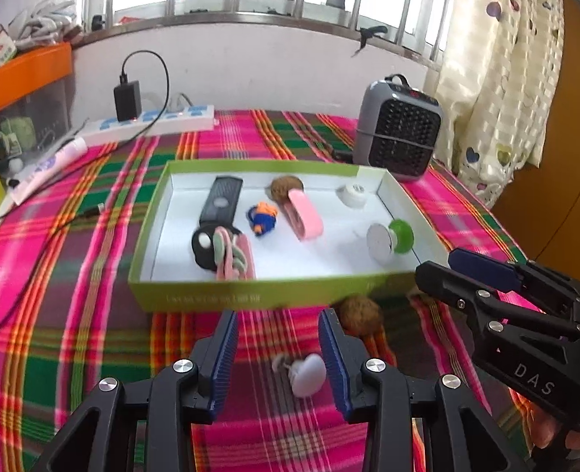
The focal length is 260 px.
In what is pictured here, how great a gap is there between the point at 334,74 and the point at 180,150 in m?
0.423

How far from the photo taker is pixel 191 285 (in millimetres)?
135

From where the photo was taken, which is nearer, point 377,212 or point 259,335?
point 259,335

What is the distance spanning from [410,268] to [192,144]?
0.320 metres

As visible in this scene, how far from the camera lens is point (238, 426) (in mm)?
111

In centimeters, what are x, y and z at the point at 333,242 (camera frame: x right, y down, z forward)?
(3.8, 0.6, 22.6)

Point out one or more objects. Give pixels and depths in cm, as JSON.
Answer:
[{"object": "black remote", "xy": [221, 204], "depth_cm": 20.6}, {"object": "white cap", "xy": [351, 195], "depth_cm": 25.9}, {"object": "walnut", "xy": [284, 187], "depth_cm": 23.7}, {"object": "pink clip", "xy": [305, 216], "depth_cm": 21.2}, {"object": "green-white spool", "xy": [389, 238], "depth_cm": 19.7}, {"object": "power strip", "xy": [187, 121], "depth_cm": 35.8}]

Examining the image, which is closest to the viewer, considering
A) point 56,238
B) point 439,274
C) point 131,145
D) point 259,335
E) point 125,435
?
point 125,435

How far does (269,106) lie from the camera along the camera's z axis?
1.791 feet

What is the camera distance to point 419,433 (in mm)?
113

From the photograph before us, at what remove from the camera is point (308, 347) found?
0.505ft

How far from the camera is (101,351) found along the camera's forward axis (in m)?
0.123

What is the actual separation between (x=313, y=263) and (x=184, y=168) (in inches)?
6.04

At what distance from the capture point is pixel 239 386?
12.8cm

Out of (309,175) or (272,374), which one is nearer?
(272,374)

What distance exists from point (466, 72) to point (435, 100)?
0.464m

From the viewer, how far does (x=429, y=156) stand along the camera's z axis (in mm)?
303

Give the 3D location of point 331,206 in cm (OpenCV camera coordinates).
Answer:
(4.3, -3.1, 26.4)
